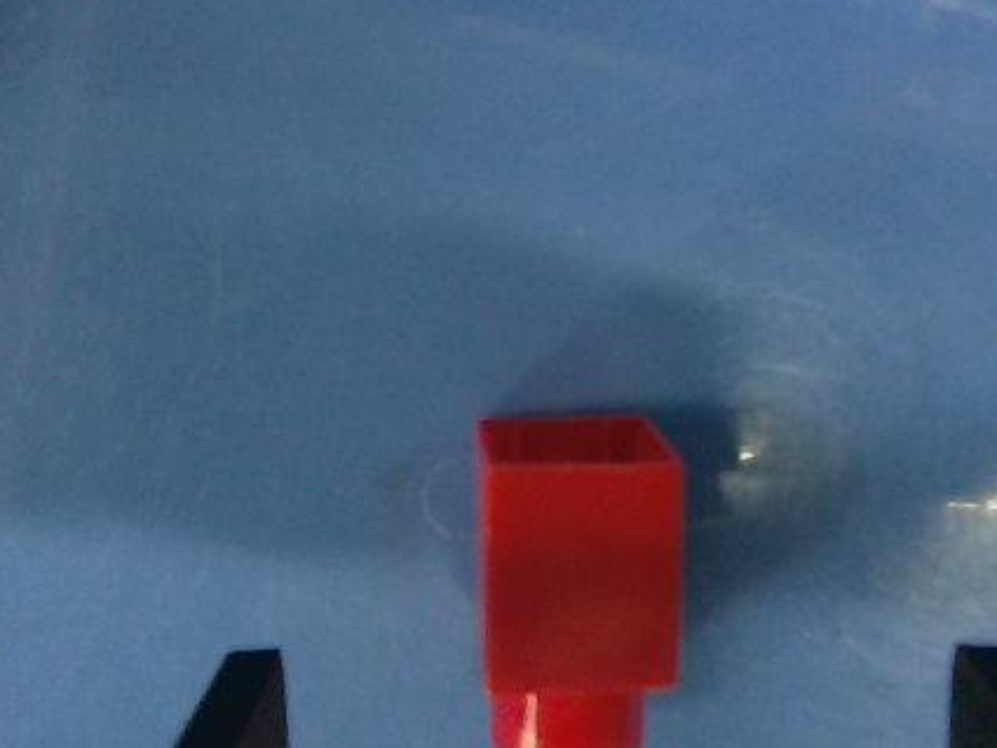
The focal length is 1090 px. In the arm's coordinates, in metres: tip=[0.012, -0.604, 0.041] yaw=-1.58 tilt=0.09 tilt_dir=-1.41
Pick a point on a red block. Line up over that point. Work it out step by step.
Red block: at (582, 495)
Where the gripper would land: (608, 620)
Gap right in the image ≈ -0.004 m
Gap up in the image ≈ 0.021 m
Image right, in the arm's axes = (cos(yaw), sin(yaw)) = (cos(-1.58), sin(-1.58)) = (-0.009, -1.000)
Image up, in the arm's axes = (-sin(yaw), cos(yaw)) = (1.000, -0.009)
Move = gap right · image right + gap up · image up = -0.004 · (-0.009, -1.000) + 0.021 · (1.000, -0.009) = (0.021, 0.004) m
New position = tip + move = (0.012, -0.604) + (0.021, 0.004) = (0.033, -0.600) m
Length of the move = √(0.021² + 0.004²) = 0.021 m
Lined up before the move (within 0.02 m)? 0.021 ≥ 0.02, so no
